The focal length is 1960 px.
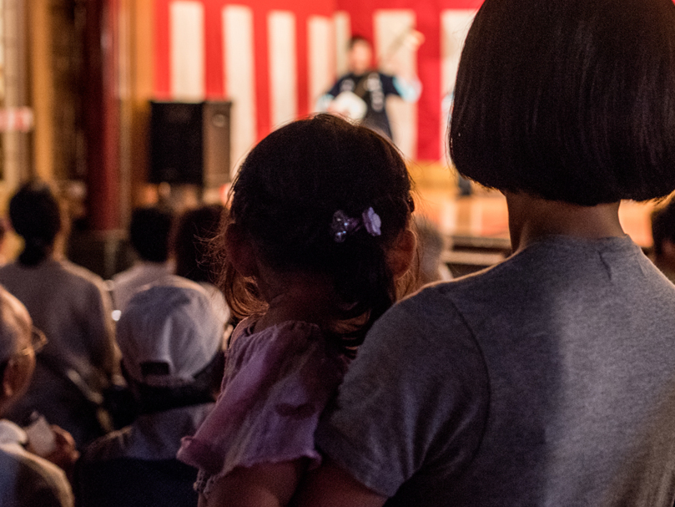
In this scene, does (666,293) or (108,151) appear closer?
(666,293)

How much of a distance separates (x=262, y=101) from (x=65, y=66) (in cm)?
443

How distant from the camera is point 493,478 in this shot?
4.98 feet

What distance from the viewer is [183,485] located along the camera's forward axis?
3151mm

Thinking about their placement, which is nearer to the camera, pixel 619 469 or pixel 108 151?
pixel 619 469

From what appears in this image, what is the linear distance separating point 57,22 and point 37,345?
9.55 meters

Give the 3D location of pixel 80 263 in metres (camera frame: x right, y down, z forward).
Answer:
(-1.70, 0.07, 12.91)

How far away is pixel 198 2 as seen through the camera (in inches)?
592

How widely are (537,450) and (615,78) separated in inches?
11.8

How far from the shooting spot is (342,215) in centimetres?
172

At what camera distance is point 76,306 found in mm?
5490

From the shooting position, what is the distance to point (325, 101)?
60.7 feet

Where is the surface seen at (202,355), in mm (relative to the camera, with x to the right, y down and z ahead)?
(-238, 179, 3440)

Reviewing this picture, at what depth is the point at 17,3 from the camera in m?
12.5

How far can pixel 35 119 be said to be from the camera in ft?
41.8

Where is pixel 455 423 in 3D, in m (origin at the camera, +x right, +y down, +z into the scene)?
(0.09, 0.13, 1.48)

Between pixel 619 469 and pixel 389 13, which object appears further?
pixel 389 13

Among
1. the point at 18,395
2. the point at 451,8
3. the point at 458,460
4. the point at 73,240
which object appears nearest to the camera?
the point at 458,460

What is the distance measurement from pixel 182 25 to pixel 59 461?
11196 millimetres

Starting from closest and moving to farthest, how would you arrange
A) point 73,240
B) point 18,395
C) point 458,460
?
point 458,460, point 18,395, point 73,240

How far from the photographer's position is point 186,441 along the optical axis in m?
1.70

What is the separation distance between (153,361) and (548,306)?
192cm

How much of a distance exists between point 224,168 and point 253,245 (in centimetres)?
1181
